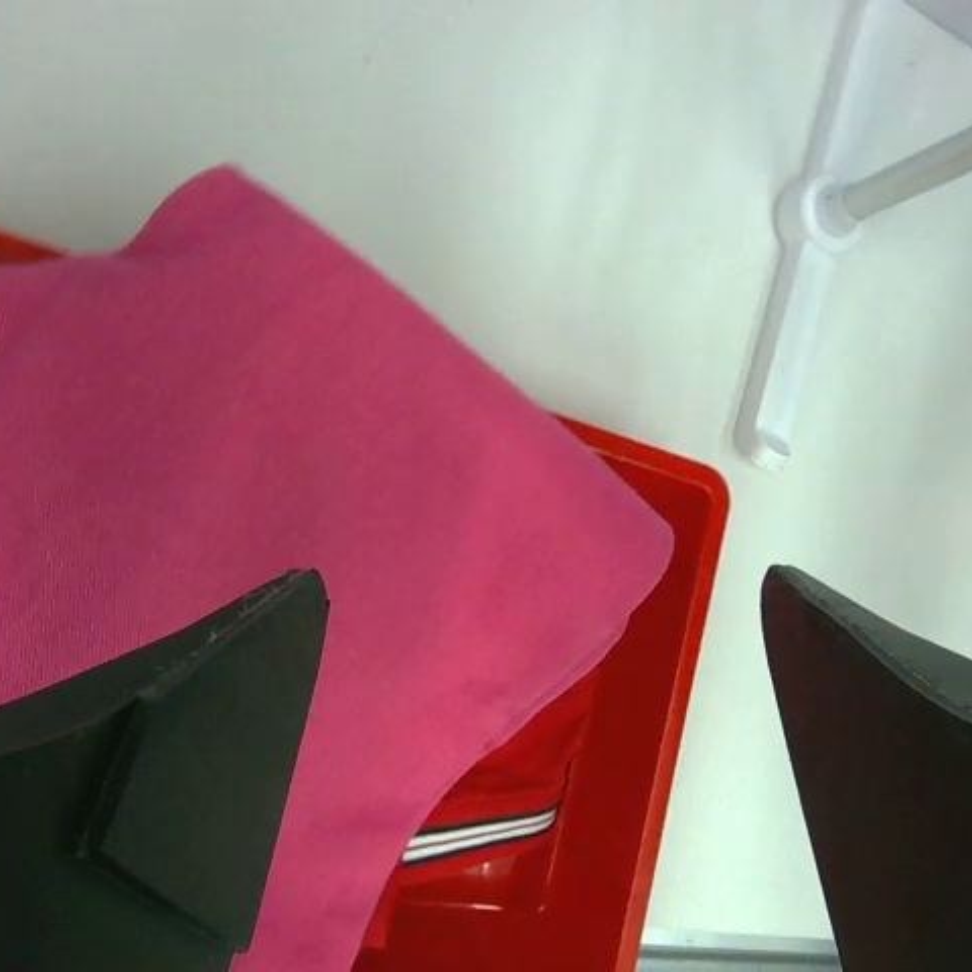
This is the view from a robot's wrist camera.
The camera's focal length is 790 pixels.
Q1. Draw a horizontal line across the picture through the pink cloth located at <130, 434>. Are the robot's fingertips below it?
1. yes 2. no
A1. 1

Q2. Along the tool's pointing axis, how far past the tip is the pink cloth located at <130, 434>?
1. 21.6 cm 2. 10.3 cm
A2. 2

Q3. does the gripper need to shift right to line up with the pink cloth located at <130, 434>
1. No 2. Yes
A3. 1

